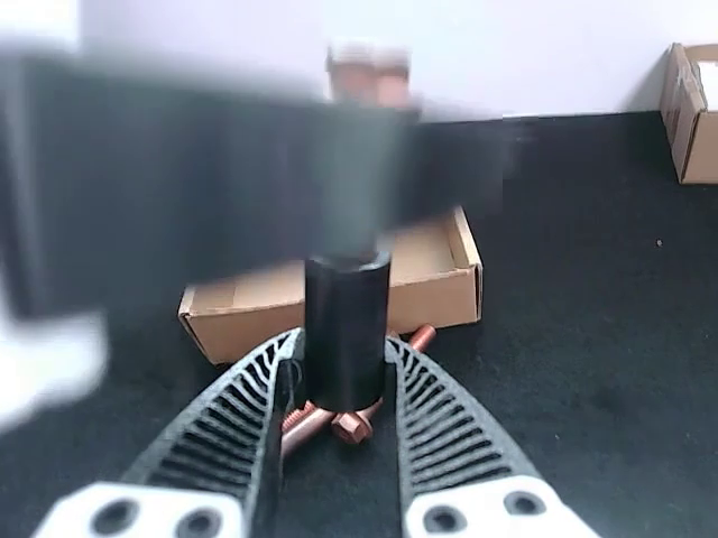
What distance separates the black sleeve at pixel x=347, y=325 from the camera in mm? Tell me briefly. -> Around 115 mm.
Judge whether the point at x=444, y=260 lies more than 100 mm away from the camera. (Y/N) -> Y.
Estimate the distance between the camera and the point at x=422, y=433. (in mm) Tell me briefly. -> The point at x=422, y=433 sits about 98 mm away.
